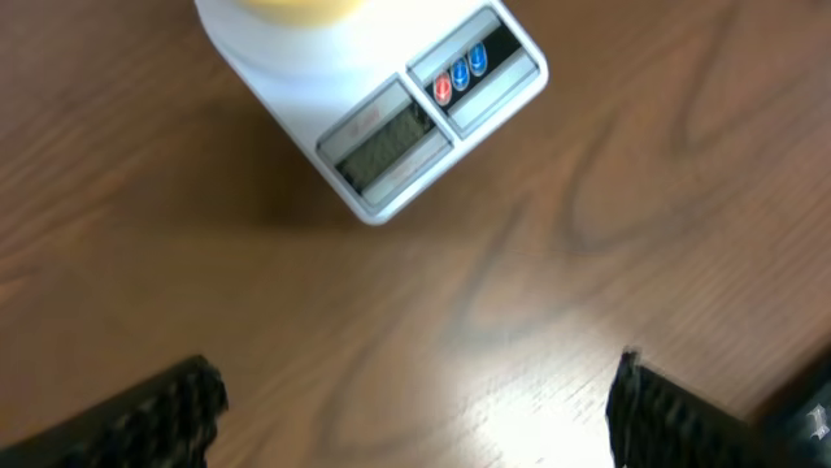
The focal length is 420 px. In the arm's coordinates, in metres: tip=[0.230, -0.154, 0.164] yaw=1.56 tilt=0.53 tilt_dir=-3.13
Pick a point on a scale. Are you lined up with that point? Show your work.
Scale: pixel (391, 86)
Going straight down, the gripper lands at: (420, 306)
Gap right in the picture ≈ -0.018 m
Gap up in the picture ≈ 0.135 m
Picture right, in the arm's axes = (cos(yaw), sin(yaw)) = (cos(1.56), sin(1.56)) = (0.011, 1.000)
Picture up, in the arm's axes = (-sin(yaw), cos(yaw)) = (-1.000, 0.011)
Move = gap right × picture right + gap up × picture up = -0.018 × (0.011, 1.000) + 0.135 × (-1.000, 0.011) = (-0.135, -0.017) m
Target = tip + move = (0.230, -0.154) + (-0.135, -0.017) = (0.095, -0.171) m
Distance to move = √((-0.135)² + (-0.017)²) = 0.136 m
Lined up (within 0.02 m)? 0.136 ≥ 0.02, so no
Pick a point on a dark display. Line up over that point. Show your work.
Dark display: pixel (403, 131)
Going straight down, the gripper lands at: (420, 306)
Gap right in the picture ≈ -0.011 m
Gap up in the picture ≈ 0.108 m
Picture right, in the arm's axes = (cos(yaw), sin(yaw)) = (cos(1.56), sin(1.56)) = (0.011, 1.000)
Picture up, in the arm's axes = (-sin(yaw), cos(yaw)) = (-1.000, 0.011)
Move = gap right × picture right + gap up × picture up = -0.011 × (0.011, 1.000) + 0.108 × (-1.000, 0.011) = (-0.108, -0.010) m
Target = tip + move = (0.230, -0.154) + (-0.108, -0.010) = (0.122, -0.164) m
Distance to move = √((-0.108)² + (-0.010)²) = 0.108 m
Already lined up (within 0.02 m)? 0.108 ≥ 0.02, so no
